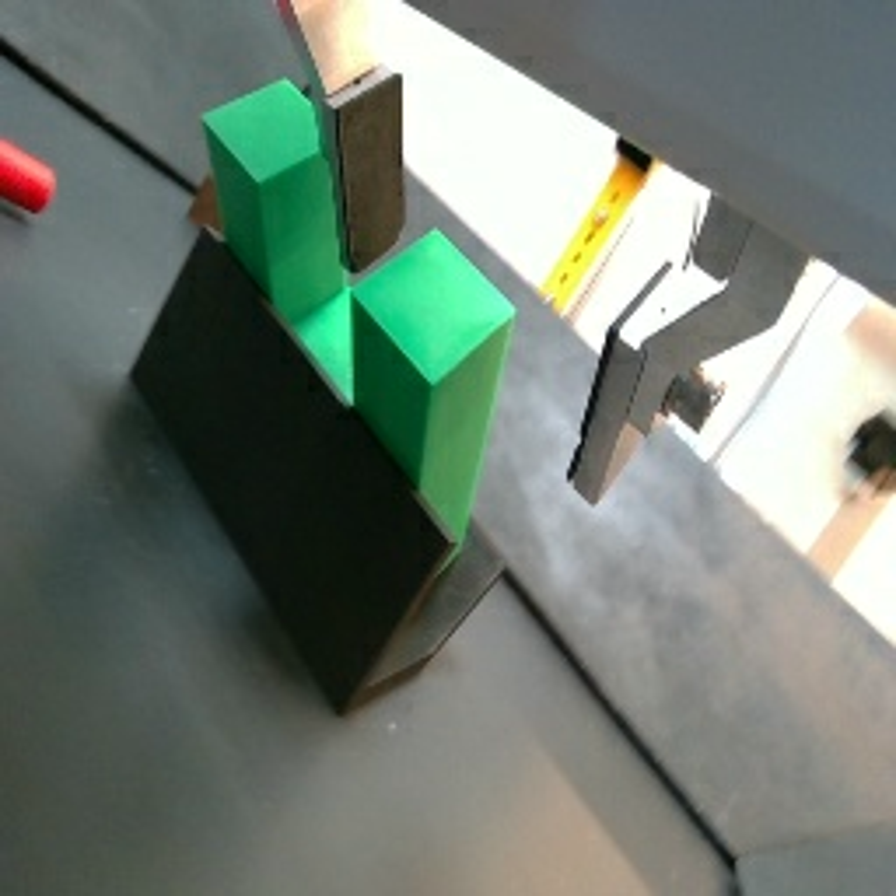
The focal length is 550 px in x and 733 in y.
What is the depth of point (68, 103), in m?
0.38
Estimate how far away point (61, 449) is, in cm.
14.1
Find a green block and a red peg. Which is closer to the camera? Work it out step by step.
Green block: at (432, 330), depth ≈ 13.3 cm
Red peg: at (26, 183), depth ≈ 20.2 cm
Depths: 13.3 < 20.2
Closer: green block
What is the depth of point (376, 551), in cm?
14.9
